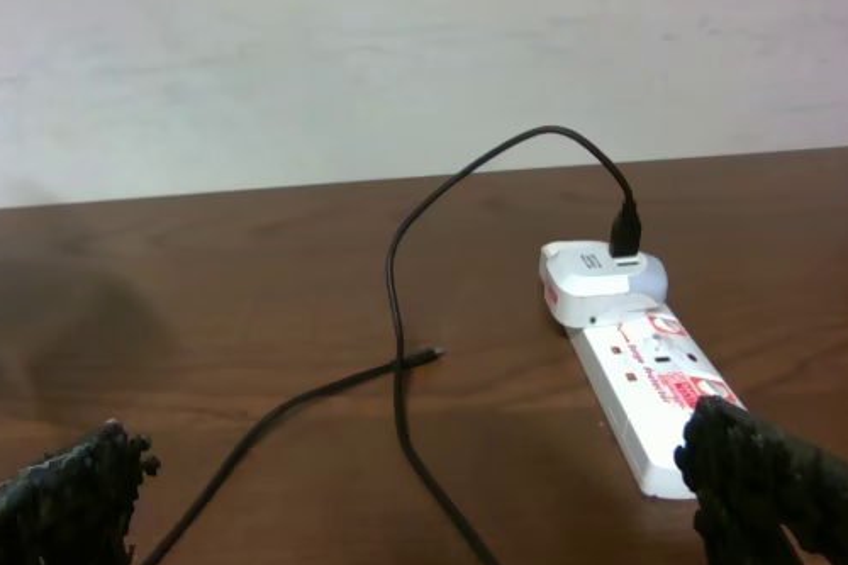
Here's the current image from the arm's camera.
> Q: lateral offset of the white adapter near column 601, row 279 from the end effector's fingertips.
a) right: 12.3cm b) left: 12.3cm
a
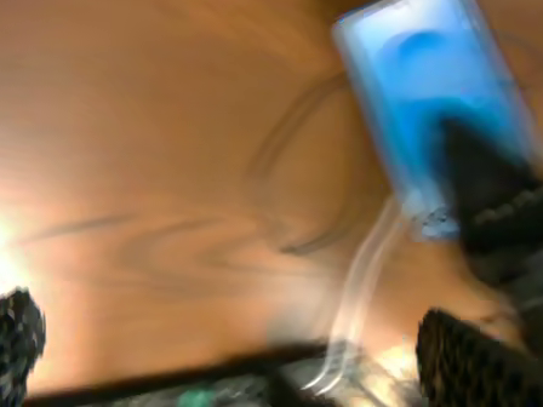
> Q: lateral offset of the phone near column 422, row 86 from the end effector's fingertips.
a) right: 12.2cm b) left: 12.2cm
a
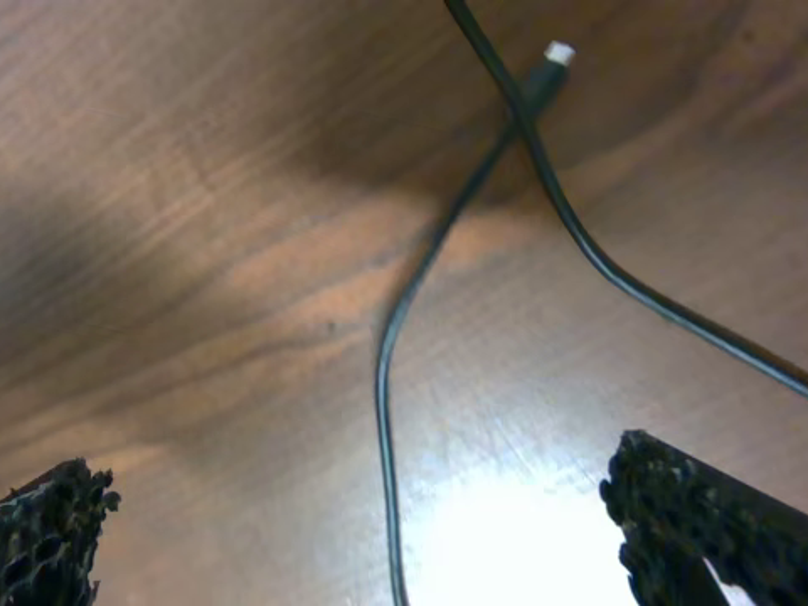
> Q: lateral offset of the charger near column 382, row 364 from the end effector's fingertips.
right: 1.7cm
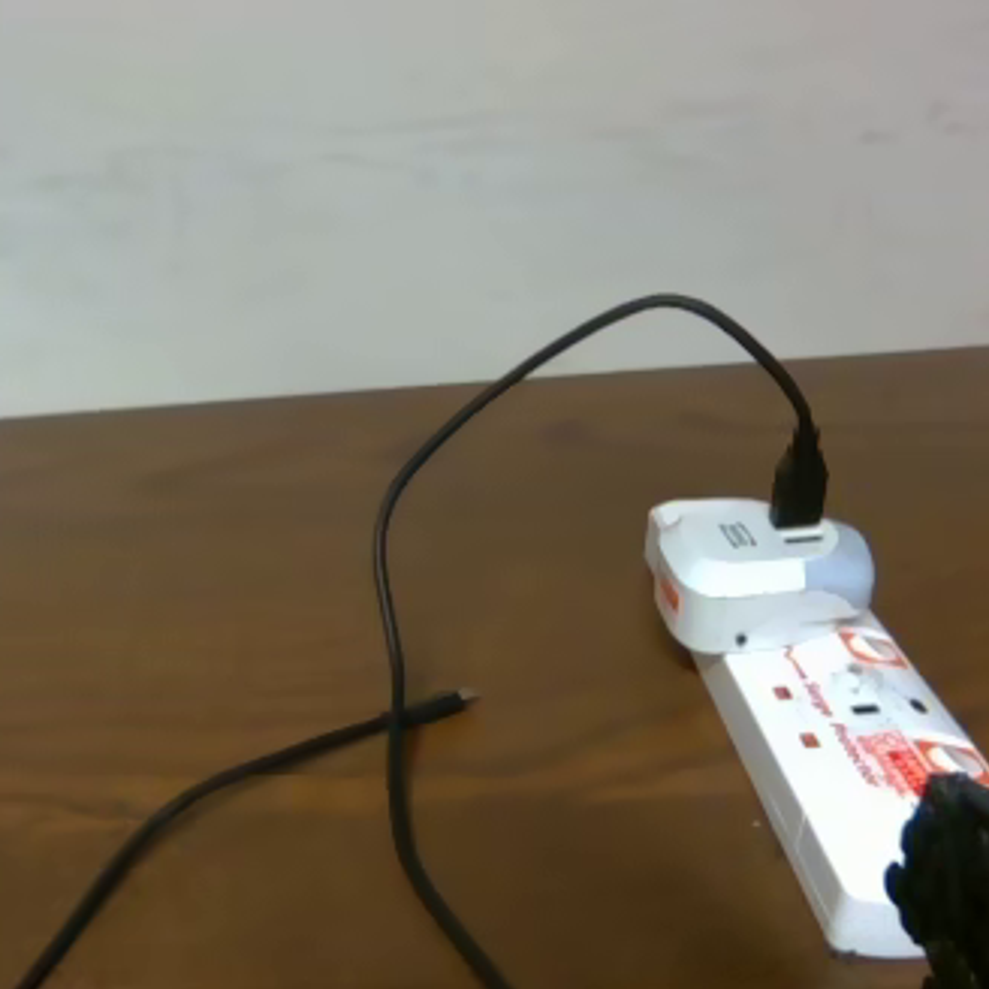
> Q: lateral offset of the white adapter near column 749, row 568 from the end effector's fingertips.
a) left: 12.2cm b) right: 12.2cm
b
